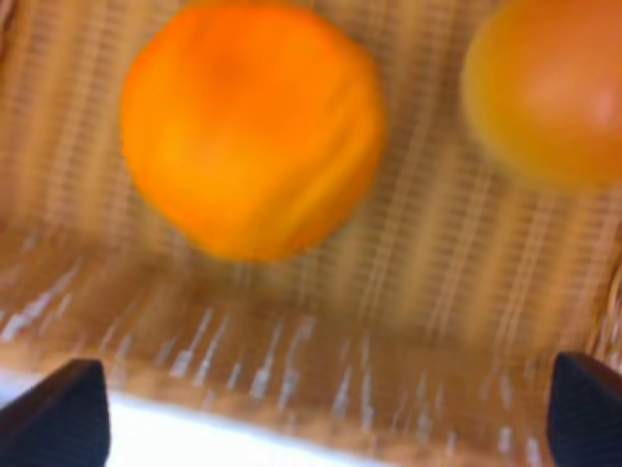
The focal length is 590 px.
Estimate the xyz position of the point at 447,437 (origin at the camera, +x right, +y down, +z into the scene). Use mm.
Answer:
(42, 64, 188)

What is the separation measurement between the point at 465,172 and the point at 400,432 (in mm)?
100

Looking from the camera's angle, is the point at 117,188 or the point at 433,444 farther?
the point at 117,188

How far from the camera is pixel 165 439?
25.7 centimetres

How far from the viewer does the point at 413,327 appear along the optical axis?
0.23 m

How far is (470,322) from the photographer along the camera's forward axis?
231 mm

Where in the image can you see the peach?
(544, 88)

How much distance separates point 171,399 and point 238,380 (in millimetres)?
21

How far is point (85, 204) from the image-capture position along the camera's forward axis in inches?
9.21

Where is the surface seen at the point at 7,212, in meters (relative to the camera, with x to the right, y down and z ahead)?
(-0.121, -0.009, 0.236)

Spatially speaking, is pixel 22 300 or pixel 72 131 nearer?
pixel 22 300

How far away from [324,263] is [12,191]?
126 mm

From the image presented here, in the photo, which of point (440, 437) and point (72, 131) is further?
point (72, 131)

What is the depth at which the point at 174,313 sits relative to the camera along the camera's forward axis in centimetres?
21.2

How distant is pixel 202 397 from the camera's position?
182 mm

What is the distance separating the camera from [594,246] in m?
0.23

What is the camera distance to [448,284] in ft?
0.76

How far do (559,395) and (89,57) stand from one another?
0.656 feet
